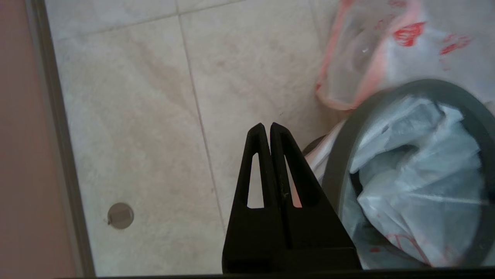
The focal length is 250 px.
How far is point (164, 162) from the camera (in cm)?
58.4
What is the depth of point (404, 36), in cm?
27.7
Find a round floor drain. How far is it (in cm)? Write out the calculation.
Location: (121, 214)
Edge pixels: (120, 202), (120, 229)
Apparent size = 229 - 202 = 27 px
Physical size ≈ 6.1 cm
Distance from the camera = focal length * physical size / apparent size = 250 * 6.1 / 27 = 56.5 cm
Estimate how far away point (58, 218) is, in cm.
52.9
